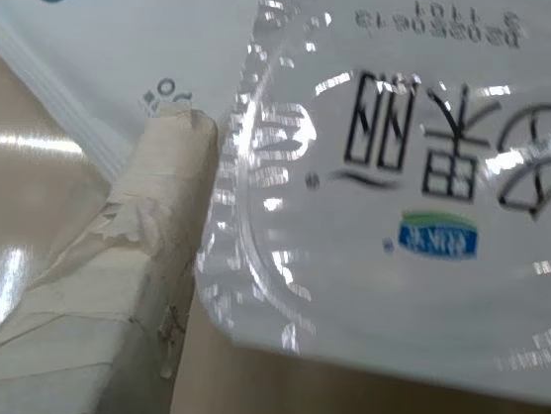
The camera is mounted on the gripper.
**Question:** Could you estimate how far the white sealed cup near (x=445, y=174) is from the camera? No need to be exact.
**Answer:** I'd say 9 centimeters.

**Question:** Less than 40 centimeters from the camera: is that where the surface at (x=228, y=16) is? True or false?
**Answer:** true

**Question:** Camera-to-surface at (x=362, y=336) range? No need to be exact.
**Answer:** 9 centimeters or so.

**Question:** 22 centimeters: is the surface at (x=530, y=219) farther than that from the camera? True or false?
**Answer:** false

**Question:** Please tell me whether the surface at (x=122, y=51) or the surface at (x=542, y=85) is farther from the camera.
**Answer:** My answer is the surface at (x=122, y=51).

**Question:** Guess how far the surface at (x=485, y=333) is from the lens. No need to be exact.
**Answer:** The camera is 9 centimeters from the surface at (x=485, y=333).

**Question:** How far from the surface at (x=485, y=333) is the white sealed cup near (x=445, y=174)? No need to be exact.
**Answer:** roughly 2 centimeters

